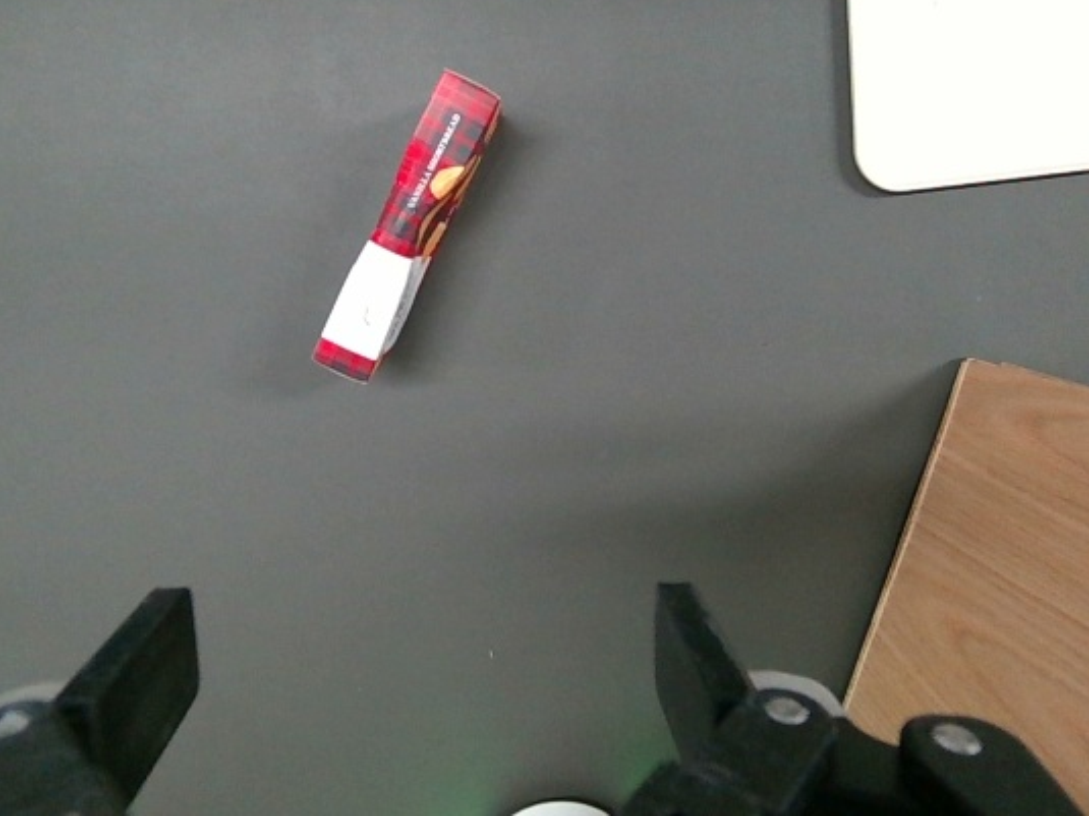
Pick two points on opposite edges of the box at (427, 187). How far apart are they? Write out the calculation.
Actual size ~ 20.9 cm
Edges: (341, 374), (476, 84)
Size in the image = sqrt((476 - 341)**2 + (374 - 84)**2) = 320 px
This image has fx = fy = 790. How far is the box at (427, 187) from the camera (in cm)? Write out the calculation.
Depth = focal length * actual size / size in the image = 790 * 20.9 / 320 = 51.6 cm
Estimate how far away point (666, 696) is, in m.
0.136
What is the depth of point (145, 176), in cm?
61.2
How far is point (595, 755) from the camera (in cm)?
68.3
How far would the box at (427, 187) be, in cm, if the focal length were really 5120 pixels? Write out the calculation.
Depth = focal length * actual size / size in the image = 5120 * 20.9 / 320 = 334.4 cm
